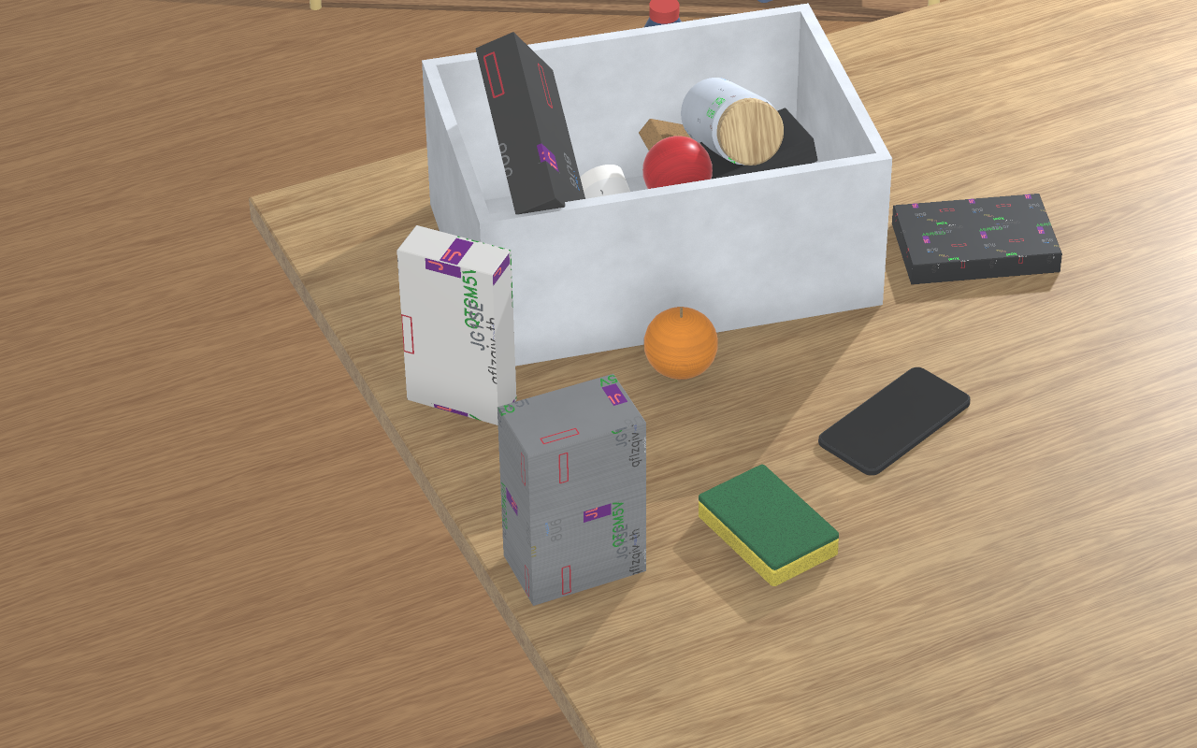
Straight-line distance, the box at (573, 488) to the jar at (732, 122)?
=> approx 0.4 metres
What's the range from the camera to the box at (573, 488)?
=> 2.4 metres or so.
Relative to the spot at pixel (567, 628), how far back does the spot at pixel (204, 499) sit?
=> Looks like 1.0 metres.
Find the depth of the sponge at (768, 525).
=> The camera is 2.5 metres from the sponge at (768, 525).
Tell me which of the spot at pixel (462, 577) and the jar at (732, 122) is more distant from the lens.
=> The spot at pixel (462, 577) is further.
